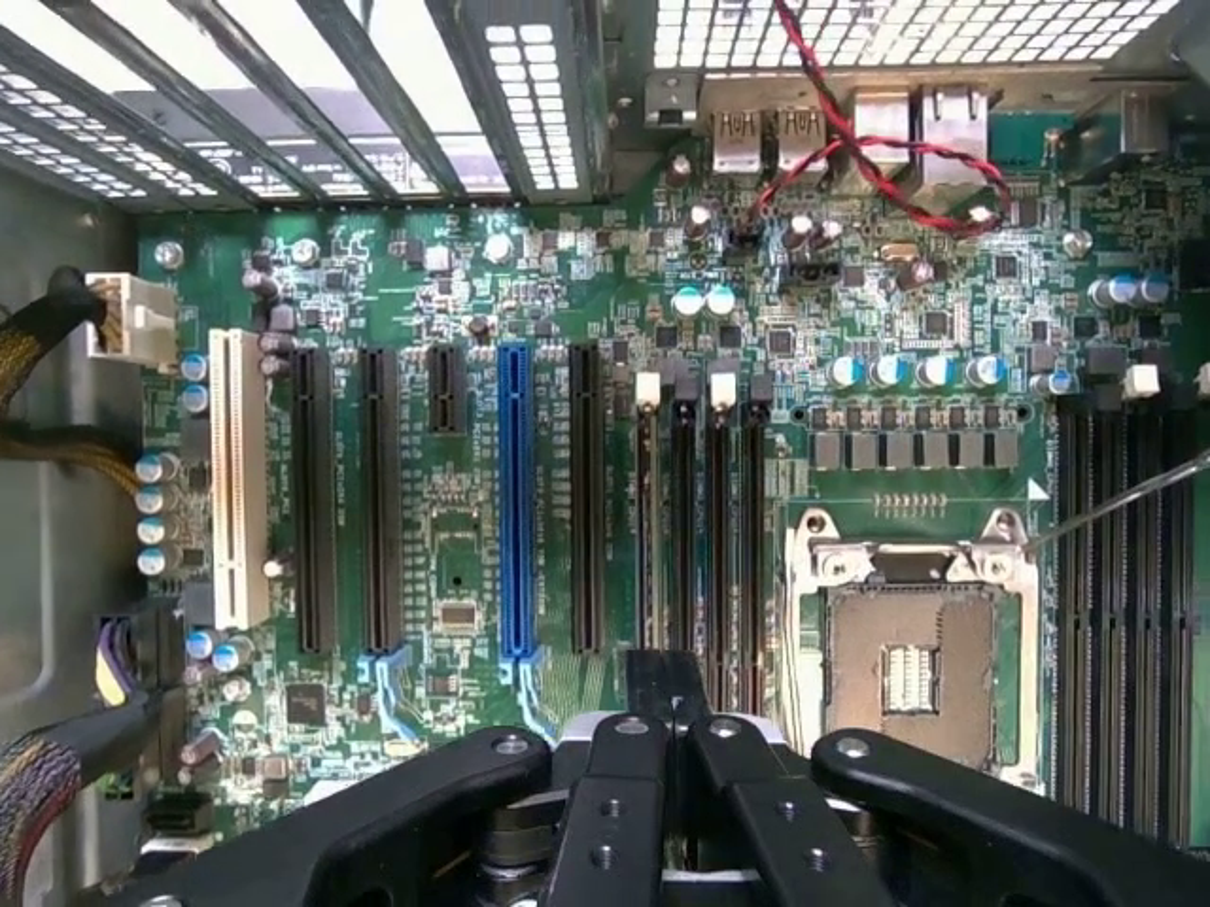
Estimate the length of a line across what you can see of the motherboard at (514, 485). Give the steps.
Real size ≈ 27.9 cm
Opposite edges: (140, 500), (1090, 462)
Size in pixels = sqrt((1090 - 140)^2 + (500 - 462)^2) = 951 px
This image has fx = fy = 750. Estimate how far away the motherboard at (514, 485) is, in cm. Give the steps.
Distance from the camera = focal length * real size / size in pixels = 750 * 27.9 / 951 = 22.0 cm
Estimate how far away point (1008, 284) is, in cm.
21.9
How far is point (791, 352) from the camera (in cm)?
22.0
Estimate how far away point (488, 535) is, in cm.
22.5
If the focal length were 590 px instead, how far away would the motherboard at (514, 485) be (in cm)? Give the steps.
Distance from the camera = focal length * real size / size in pixels = 590 * 27.9 / 951 = 17.3 cm
